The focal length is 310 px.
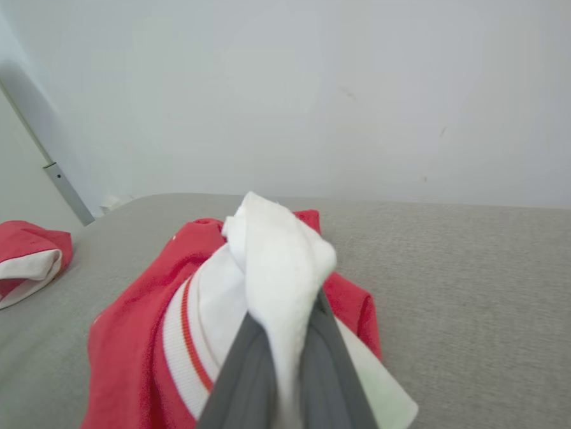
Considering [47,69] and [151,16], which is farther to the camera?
[47,69]

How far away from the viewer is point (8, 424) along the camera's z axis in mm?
242

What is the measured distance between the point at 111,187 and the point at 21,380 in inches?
39.35

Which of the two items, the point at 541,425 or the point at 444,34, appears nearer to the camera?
the point at 541,425

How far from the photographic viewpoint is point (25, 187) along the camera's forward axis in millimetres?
967

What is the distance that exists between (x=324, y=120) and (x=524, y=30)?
33.0 centimetres

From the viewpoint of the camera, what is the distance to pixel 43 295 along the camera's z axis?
0.39m

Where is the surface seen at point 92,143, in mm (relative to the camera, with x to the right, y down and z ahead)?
(-640, -233, 1049)

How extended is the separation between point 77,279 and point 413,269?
39.8 centimetres

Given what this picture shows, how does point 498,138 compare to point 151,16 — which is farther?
point 151,16

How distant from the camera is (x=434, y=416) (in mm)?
167

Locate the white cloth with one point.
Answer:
[278,270]

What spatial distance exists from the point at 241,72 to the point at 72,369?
568mm

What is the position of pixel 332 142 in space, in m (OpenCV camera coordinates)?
(0.094, -0.145, 0.635)

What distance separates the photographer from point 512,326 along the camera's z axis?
199 mm

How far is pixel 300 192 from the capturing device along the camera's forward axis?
0.76m

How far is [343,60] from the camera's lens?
1.752 feet

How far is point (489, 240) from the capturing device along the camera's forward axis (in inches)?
10.75
